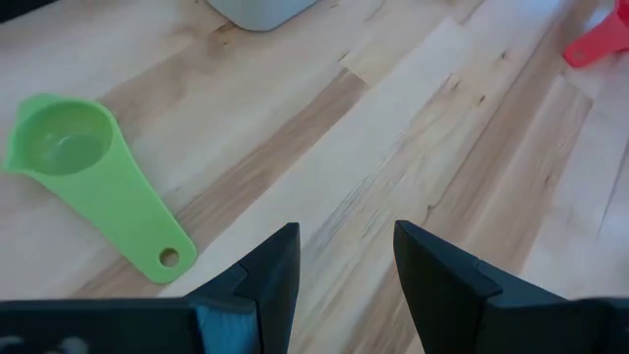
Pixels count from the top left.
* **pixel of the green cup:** [86, 175]
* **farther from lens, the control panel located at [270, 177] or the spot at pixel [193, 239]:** Not visible.
